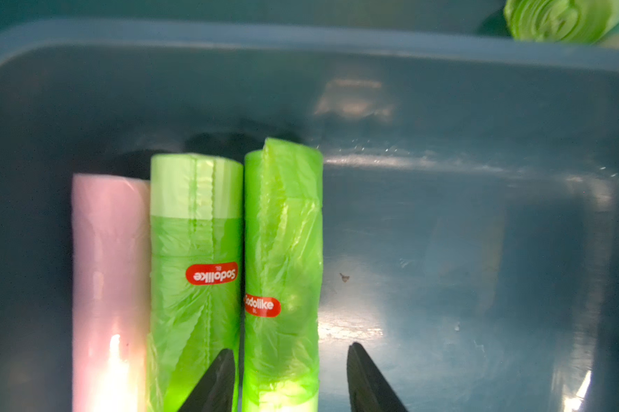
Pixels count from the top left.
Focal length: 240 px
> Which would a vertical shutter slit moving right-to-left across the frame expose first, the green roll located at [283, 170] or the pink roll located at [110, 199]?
The green roll.
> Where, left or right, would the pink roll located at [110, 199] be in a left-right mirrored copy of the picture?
Right.
